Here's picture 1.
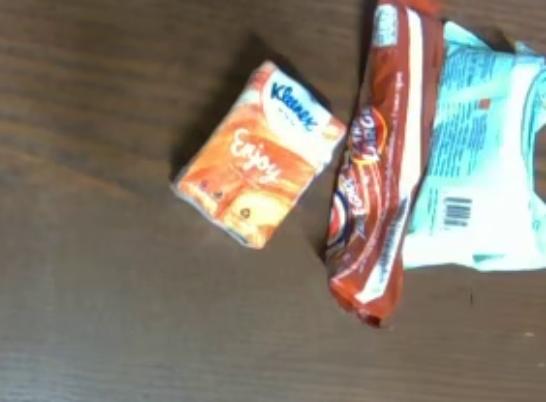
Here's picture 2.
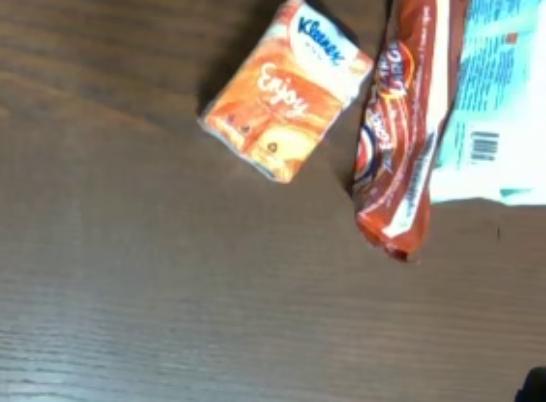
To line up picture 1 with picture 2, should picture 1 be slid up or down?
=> up
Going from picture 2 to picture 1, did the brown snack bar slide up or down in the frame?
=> down
